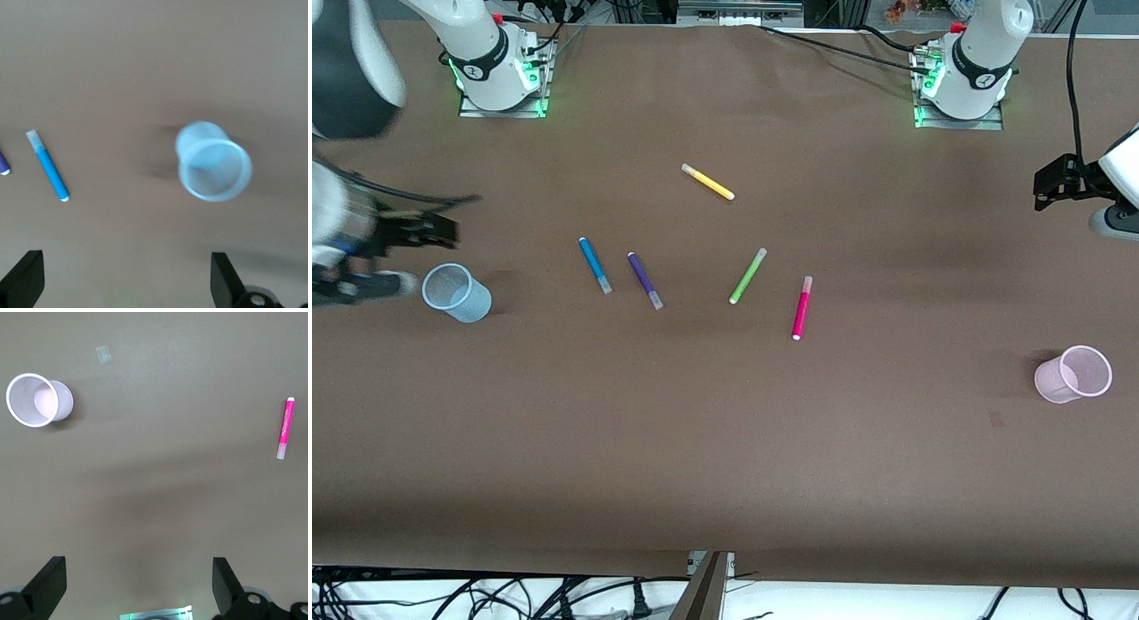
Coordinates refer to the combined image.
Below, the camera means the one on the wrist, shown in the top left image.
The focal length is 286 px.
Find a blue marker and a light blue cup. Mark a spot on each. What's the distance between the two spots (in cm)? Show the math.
Blue marker: pixel (47, 165), depth ≈ 46.7 cm
Light blue cup: pixel (213, 162), depth ≈ 46.2 cm
Difference across the image ≈ 27.2 cm
Depth difference = 46.7 - 46.2 = 0.5 cm
Straight-line distance = sqrt(difference across the image^2 + depth difference^2) = sqrt(27.2^2 + 0.5^2) = 27.2 cm
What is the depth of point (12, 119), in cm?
44.4
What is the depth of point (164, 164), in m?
0.476
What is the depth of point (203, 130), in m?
0.410
